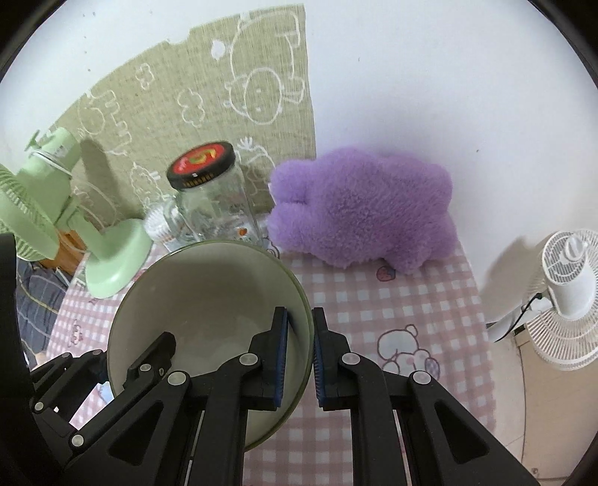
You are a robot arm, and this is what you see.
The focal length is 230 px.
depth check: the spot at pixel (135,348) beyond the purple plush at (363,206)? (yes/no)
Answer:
No
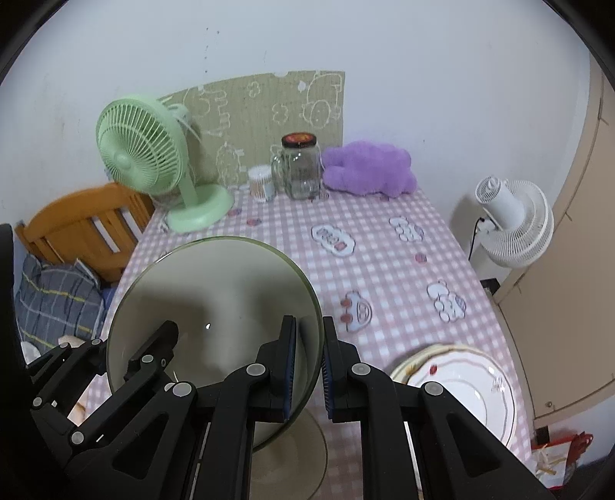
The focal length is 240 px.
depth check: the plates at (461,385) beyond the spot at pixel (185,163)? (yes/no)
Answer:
No
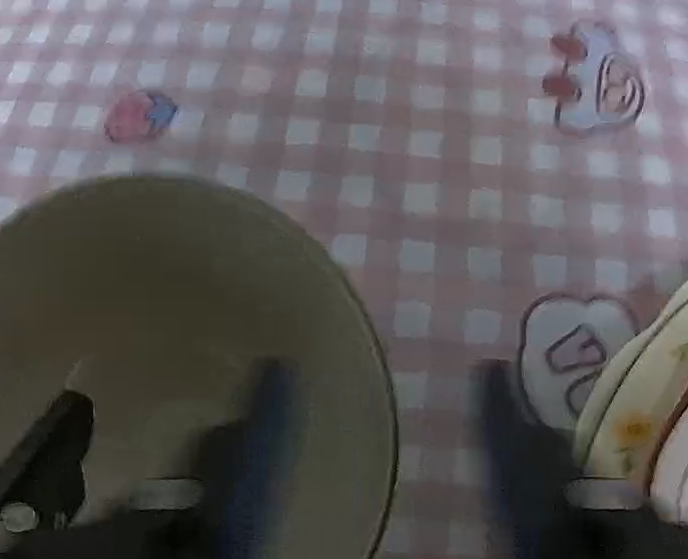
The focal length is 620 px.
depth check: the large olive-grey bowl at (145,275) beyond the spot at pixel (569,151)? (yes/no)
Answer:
No
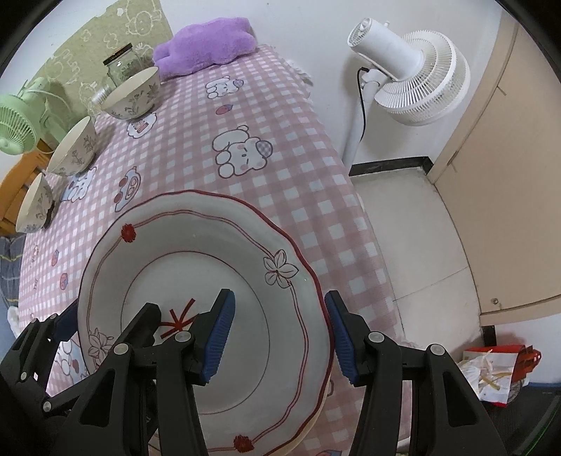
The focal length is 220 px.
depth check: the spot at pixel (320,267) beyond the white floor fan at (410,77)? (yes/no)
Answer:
No
